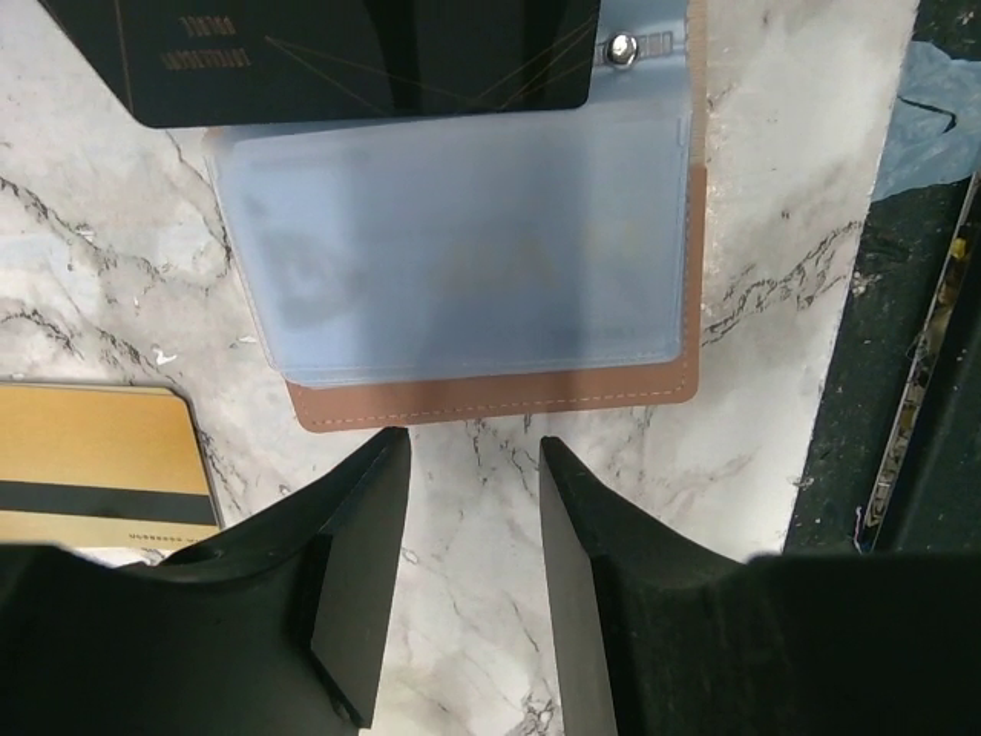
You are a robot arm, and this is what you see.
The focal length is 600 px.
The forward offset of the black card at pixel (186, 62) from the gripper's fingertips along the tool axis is 24 mm.
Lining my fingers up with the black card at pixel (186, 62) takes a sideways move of 46 mm to the left.
